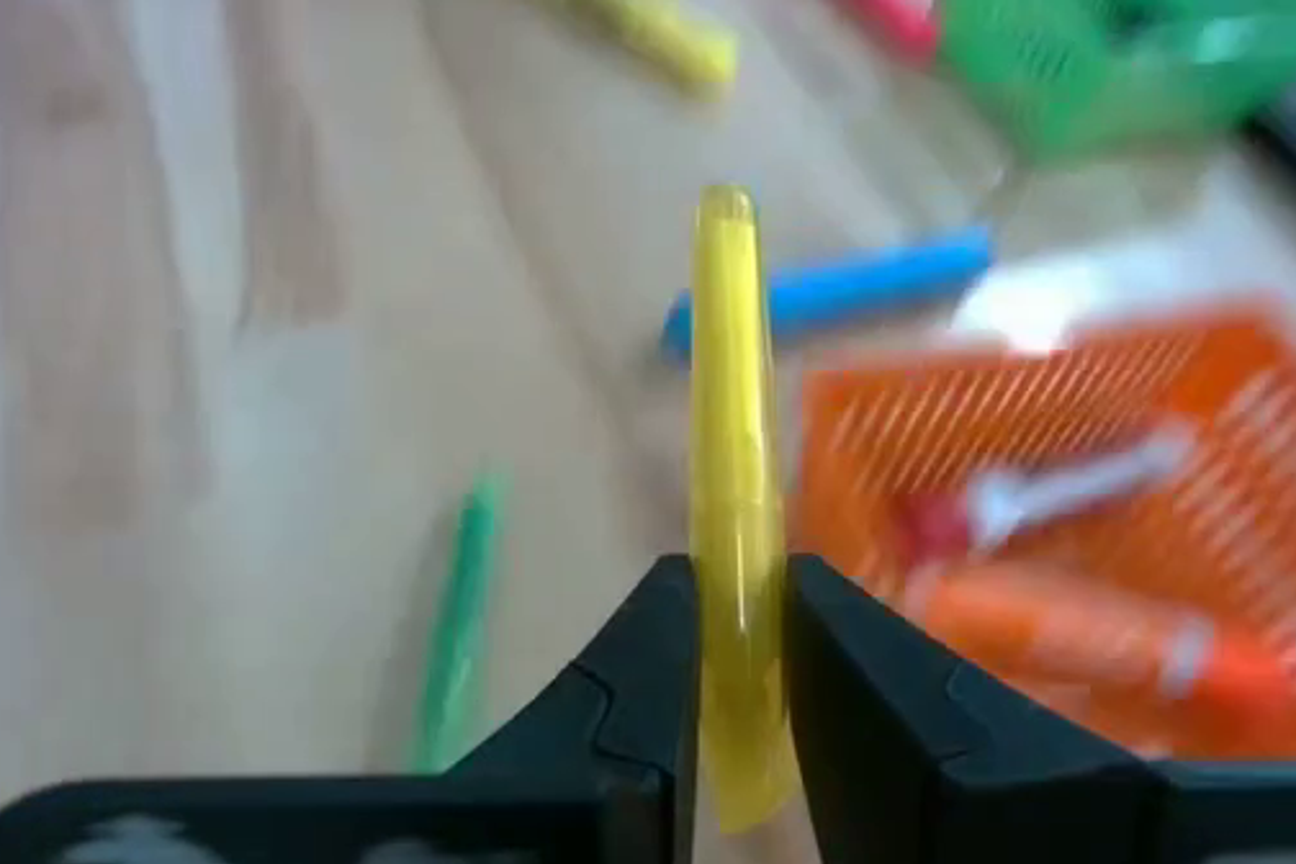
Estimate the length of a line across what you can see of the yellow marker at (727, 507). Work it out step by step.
Physical size ≈ 1.1 cm
Endpoints: (693, 509), (780, 505)
Size in the image = √((780 - 693)² + (509 - 505)²) = 87 px
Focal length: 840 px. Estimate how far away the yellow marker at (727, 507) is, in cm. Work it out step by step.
Depth = focal length · physical size / size in the image = 840 · 1.1 / 87 = 10.6 cm
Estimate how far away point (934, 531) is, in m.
0.198
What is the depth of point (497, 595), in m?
0.199
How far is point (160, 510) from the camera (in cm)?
19.3
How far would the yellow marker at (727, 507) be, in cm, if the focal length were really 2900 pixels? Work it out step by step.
Depth = focal length · physical size / size in the image = 2900 · 1.1 / 87 = 36.7 cm
